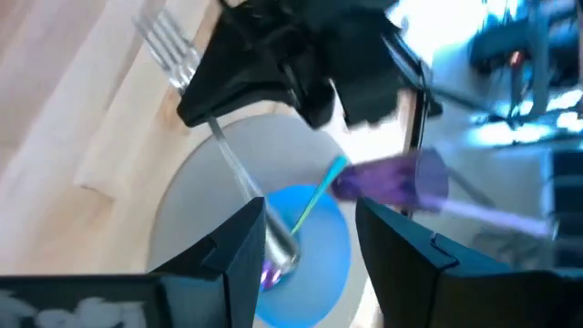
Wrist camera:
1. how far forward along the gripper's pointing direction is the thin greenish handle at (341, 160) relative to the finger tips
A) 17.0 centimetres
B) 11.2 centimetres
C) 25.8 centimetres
C) 25.8 centimetres
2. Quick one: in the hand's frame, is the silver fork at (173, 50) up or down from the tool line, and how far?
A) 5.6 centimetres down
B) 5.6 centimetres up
B) 5.6 centimetres up
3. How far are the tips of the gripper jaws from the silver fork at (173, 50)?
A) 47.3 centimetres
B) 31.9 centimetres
B) 31.9 centimetres
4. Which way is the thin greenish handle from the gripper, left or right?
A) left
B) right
B) right
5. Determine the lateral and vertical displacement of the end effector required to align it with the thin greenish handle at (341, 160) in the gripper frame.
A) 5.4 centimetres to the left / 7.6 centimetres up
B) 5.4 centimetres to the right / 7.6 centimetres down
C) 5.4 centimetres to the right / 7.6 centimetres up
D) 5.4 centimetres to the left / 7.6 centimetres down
B) 5.4 centimetres to the right / 7.6 centimetres down
